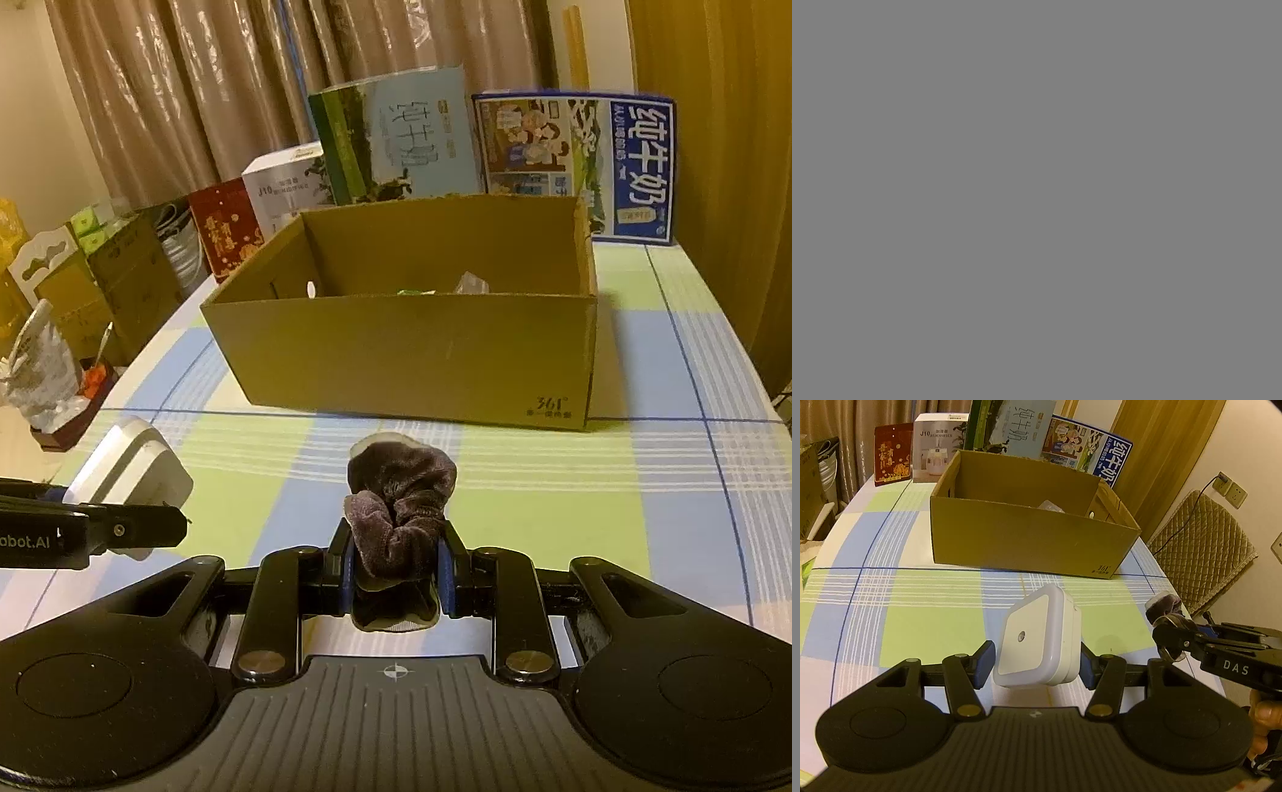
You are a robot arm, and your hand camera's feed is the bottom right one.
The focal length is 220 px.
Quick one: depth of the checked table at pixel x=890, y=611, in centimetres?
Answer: 27.7
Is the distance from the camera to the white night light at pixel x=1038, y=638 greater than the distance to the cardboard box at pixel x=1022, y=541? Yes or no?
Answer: no
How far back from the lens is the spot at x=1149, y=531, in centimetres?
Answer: 104.8
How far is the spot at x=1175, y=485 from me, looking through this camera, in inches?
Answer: 32.5
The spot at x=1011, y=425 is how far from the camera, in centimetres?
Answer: 44.1
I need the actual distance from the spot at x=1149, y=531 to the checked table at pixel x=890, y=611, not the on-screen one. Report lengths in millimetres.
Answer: 1169
